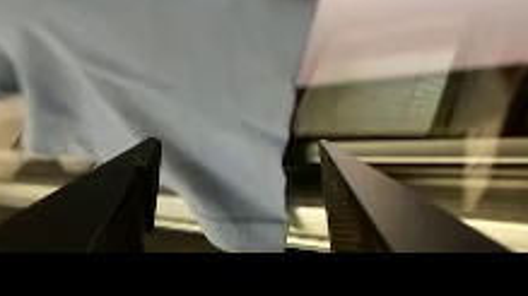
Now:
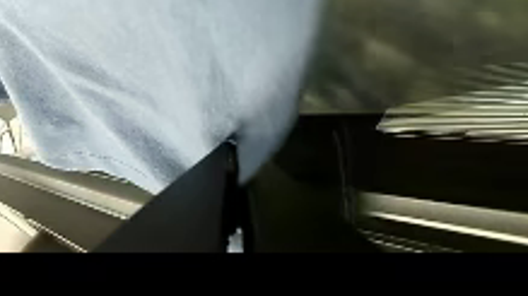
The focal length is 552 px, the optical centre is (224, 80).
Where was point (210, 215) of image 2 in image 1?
on the gripper
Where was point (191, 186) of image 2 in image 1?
on the gripper
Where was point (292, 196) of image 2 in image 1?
on the gripper
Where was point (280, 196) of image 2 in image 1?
on the gripper
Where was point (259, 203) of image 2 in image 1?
on the gripper
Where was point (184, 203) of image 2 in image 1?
on the gripper
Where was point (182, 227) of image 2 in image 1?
on the gripper
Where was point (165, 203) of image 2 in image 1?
on the gripper
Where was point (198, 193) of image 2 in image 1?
on the gripper
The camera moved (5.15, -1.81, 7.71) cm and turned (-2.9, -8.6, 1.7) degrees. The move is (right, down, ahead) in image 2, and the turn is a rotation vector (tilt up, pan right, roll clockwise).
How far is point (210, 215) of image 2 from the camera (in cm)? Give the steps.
In image 1: it moves with the camera, so can't triangulate
Depth ≈ 11.5 cm
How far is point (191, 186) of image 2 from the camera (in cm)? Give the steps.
In image 1: it moves with the camera, so can't triangulate
Depth ≈ 12.7 cm
